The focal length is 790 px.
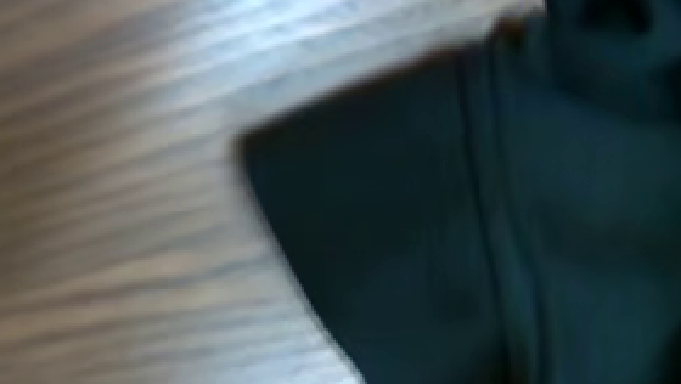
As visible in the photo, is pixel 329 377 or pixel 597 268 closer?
pixel 597 268

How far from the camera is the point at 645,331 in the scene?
0.677 feet

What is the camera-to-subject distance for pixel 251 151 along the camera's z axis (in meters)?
0.207

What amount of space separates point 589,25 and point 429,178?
5.9cm

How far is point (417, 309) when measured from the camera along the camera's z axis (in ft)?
0.684

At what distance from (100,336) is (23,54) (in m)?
0.076

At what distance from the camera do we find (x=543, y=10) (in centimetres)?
21.8

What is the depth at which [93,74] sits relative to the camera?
197 millimetres

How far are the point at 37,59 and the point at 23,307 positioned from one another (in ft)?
0.213

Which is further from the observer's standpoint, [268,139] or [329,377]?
[329,377]

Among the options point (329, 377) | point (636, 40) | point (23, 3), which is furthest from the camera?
point (329, 377)

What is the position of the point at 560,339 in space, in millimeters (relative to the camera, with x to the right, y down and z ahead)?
(56, 38, 202)

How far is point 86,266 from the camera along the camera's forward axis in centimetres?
20.7

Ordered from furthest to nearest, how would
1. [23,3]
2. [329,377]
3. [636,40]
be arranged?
[329,377] > [636,40] > [23,3]

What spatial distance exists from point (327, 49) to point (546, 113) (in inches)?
2.28

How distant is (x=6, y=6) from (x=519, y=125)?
127mm

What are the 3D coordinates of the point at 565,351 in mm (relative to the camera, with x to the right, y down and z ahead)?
(58, 41, 202)

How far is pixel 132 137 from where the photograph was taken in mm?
202

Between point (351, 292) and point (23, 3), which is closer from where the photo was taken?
point (23, 3)

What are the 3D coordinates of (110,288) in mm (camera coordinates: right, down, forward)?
(-62, 26, 210)

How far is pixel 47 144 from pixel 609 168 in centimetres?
14.2

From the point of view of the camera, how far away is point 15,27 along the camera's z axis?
19.1cm

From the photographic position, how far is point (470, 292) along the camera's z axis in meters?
0.204
